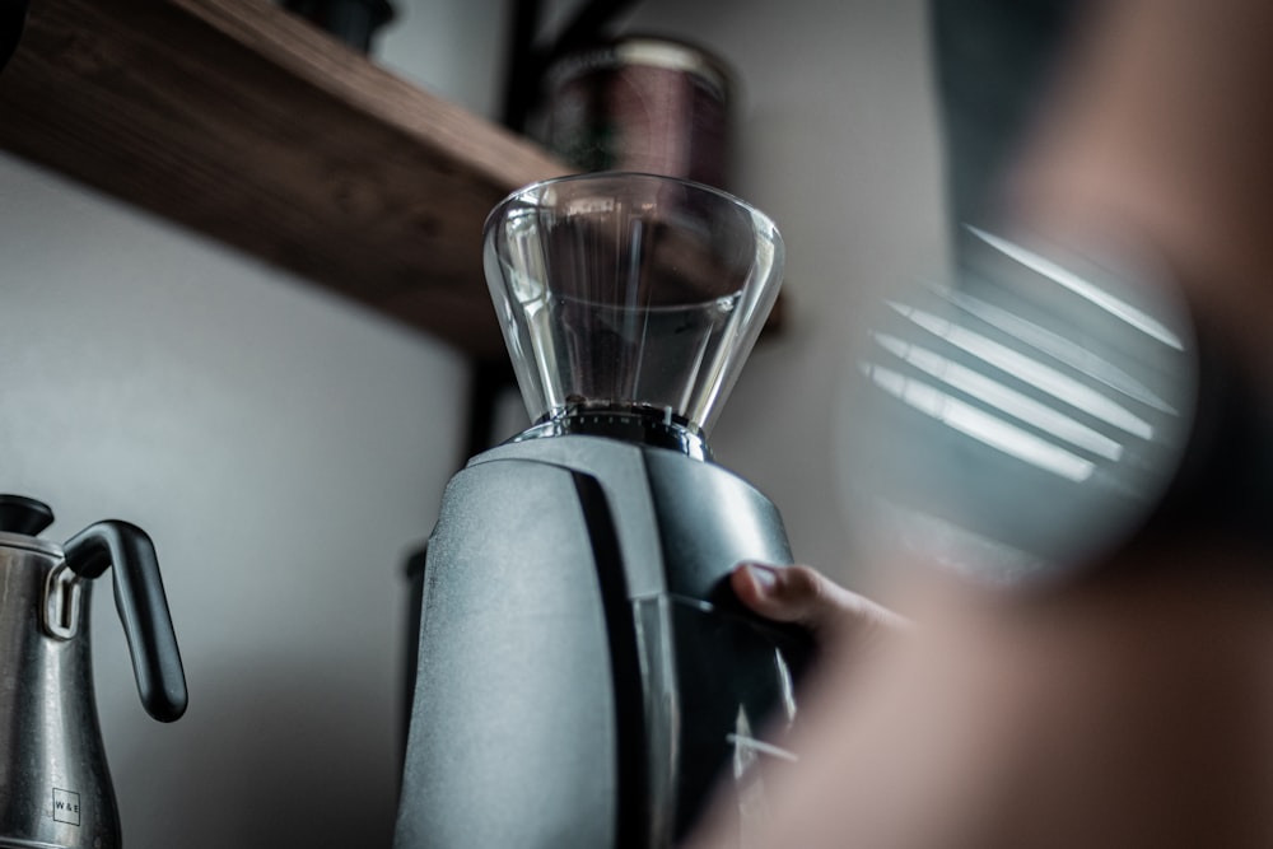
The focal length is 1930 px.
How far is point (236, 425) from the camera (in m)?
1.075
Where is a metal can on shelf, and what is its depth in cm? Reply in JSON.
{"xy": [640, 110], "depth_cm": 110.2}
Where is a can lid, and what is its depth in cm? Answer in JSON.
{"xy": [644, 59], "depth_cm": 111.3}
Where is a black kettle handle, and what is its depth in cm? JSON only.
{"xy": [136, 609], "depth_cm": 82.9}
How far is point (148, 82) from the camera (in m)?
0.939
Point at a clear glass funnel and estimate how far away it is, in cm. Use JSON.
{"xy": [629, 295], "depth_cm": 87.7}
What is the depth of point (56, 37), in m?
0.909
